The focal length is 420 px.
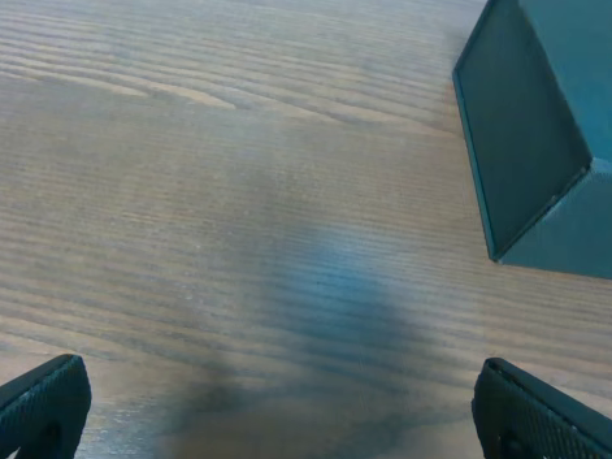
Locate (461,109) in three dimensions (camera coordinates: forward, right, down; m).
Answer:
(0.322, 0.116, -0.089)

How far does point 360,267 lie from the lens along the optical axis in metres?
0.232

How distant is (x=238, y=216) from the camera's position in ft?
0.785

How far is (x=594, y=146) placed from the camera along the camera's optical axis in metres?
0.186

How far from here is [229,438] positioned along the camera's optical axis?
175 mm

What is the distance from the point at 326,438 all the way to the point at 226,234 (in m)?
0.113

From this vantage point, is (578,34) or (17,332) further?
(578,34)

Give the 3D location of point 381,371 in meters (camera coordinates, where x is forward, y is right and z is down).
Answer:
(0.202, 0.035, 0.067)

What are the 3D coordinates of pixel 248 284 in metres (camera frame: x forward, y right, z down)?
(0.216, -0.030, 0.028)

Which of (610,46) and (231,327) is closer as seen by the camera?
(231,327)

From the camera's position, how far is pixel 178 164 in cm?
25.4

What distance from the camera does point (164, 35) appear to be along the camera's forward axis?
0.327 meters

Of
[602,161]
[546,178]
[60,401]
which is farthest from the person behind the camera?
[546,178]

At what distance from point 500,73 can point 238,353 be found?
0.774ft

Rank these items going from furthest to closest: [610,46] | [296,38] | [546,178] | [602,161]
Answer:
[296,38]
[610,46]
[546,178]
[602,161]

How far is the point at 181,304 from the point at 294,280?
0.059 metres

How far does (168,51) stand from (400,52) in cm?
18.9

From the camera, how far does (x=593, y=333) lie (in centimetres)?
23.1

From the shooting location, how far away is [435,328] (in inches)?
8.62

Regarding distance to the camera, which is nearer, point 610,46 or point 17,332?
point 17,332

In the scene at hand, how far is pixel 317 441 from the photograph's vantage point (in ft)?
0.590

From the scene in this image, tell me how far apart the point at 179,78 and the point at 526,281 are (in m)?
0.262

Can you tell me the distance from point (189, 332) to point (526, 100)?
0.219 meters
